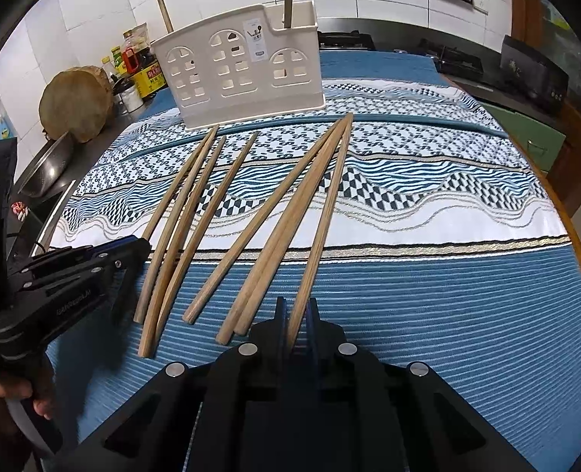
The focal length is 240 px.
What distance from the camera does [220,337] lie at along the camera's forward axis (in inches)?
4.75

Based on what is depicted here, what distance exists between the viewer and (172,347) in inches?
4.84

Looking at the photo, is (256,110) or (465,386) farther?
(256,110)

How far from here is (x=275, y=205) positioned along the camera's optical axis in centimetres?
17.5

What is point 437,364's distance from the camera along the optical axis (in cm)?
9.6

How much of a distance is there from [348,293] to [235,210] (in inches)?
4.17

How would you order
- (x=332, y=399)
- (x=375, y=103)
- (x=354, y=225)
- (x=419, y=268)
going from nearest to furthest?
(x=332, y=399) → (x=419, y=268) → (x=354, y=225) → (x=375, y=103)

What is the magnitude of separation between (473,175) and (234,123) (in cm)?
27.5

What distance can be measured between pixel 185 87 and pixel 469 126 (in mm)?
356

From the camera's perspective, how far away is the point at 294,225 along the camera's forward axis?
15.8 cm

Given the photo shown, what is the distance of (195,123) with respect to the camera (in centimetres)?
27.1

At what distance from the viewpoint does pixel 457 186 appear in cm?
16.1

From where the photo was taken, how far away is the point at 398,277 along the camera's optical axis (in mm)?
130

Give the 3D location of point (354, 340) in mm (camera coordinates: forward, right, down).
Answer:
(113, 34, 56)

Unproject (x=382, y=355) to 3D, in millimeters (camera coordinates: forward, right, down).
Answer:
(106, 49, 63)

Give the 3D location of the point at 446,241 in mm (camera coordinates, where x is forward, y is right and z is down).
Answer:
(136, 107, 3)

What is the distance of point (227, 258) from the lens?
150mm

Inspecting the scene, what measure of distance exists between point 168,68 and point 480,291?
0.372 m

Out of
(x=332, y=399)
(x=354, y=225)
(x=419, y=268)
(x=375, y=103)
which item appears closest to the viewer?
(x=332, y=399)

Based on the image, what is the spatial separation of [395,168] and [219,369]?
190 mm

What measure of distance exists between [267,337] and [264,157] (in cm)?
17.3

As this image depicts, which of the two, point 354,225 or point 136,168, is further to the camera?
point 136,168

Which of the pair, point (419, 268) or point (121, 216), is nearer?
point (419, 268)
